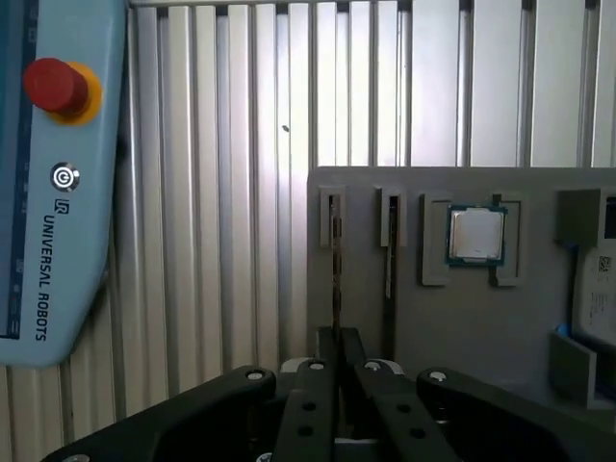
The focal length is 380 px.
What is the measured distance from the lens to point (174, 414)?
0.296 ft

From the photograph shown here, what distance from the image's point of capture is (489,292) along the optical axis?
24.2 cm

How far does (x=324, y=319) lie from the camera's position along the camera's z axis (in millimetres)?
244

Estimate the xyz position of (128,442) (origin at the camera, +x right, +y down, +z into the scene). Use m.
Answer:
(-0.038, 0.044, 0.079)

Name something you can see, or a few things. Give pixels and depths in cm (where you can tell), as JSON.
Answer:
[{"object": "ram", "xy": [336, 261]}, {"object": "smooth grey tray", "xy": [443, 328], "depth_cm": 24.4}]

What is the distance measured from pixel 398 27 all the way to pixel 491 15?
2.28 inches

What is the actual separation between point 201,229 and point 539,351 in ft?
0.77

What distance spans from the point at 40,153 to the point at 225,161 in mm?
106

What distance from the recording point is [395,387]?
0.341 ft

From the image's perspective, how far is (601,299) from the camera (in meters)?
0.21

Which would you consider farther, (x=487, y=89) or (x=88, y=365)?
(x=88, y=365)

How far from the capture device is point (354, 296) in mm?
243

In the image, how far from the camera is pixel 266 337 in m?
0.26

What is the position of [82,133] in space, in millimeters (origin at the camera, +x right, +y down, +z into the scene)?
(-131, -59, 218)

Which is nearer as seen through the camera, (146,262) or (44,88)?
(44,88)

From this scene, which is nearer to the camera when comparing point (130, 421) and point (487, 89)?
point (130, 421)

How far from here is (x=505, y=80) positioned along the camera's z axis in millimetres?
239

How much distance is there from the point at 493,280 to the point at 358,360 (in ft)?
0.50
